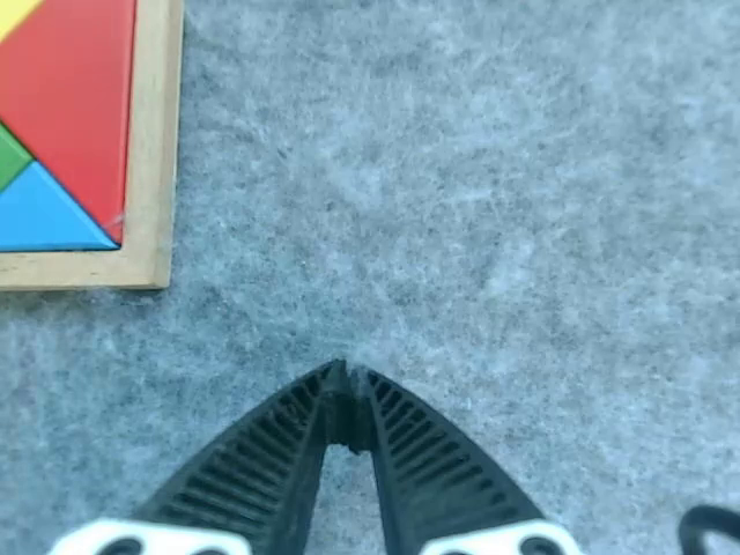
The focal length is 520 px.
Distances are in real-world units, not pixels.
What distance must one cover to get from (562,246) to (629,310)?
23 millimetres

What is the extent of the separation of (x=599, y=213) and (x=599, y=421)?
0.172 feet

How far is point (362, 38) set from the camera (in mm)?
148

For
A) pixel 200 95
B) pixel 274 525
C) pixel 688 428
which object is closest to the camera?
pixel 274 525

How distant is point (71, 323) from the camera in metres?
0.142

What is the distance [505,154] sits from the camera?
0.139 metres

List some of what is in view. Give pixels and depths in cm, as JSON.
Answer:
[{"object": "tray", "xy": [150, 174], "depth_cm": 13.8}]

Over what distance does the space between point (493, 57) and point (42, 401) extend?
0.153m

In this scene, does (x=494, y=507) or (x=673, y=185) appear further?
(x=673, y=185)

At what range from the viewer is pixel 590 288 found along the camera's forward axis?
5.23 inches

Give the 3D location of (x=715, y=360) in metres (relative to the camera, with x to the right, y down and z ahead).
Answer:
(0.082, 0.020, 0.129)

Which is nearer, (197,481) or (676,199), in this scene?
(197,481)

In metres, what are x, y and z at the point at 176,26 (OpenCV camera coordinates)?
(-0.059, -0.072, 0.149)

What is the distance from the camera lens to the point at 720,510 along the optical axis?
12.3 centimetres

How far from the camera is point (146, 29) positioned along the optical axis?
144 millimetres

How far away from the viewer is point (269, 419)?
0.342ft

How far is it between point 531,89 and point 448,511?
0.358 feet

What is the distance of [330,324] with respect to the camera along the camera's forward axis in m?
0.137
